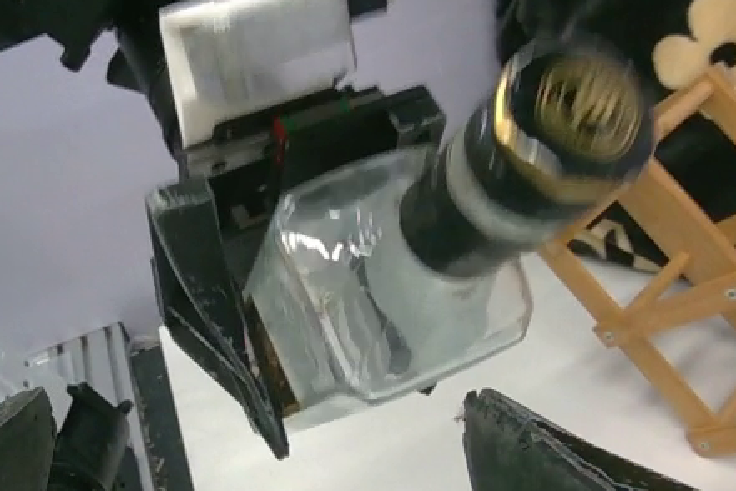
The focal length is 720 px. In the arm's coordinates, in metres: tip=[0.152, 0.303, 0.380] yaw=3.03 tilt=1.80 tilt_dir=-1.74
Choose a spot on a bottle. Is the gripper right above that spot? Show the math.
Bottle: pixel (388, 294)
Going straight down, the gripper lands: below the image
Offset right in the image ≈ 0.032 m
Offset up in the image ≈ 0.048 m
Image right, in the arm's axes = (cos(yaw), sin(yaw)) = (cos(3.03), sin(3.03)) = (-0.994, 0.111)
Image up, in the arm's axes = (-sin(yaw), cos(yaw)) = (-0.111, -0.994)
Move = offset right × image right + offset up × image up = 0.032 × (-0.994, 0.111) + 0.048 × (-0.111, -0.994) = (-0.037, -0.044) m
Target = tip + move = (0.152, 0.303) + (-0.037, -0.044) = (0.115, 0.259) m
Length of the move = √((-0.037)² + (-0.044)²) = 0.057 m
Lined up (within 0.02 m)? 0.057 ≥ 0.02, so no
